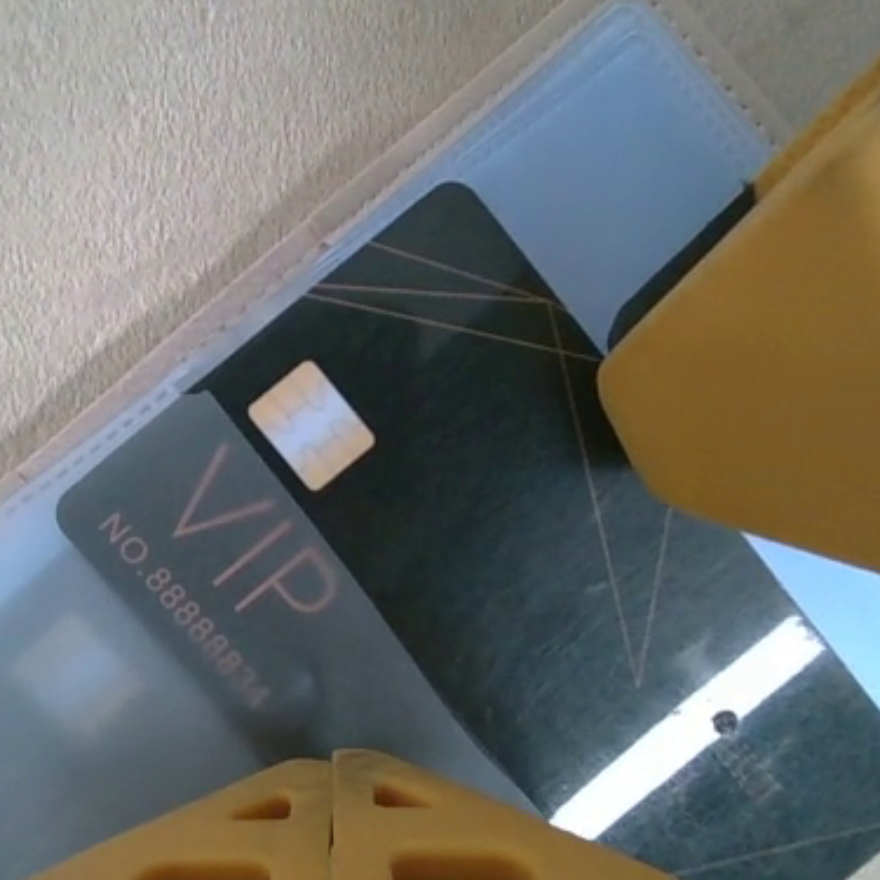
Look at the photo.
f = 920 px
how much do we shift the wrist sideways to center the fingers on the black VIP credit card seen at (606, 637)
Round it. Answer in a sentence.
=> Relative to the jaws, the side-to-side position of the black VIP credit card seen at (606, 637) is 1 in right.
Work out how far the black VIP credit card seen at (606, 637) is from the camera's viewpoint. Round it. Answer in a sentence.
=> In camera coordinates, the black VIP credit card seen at (606, 637) has a depth of 4 in.
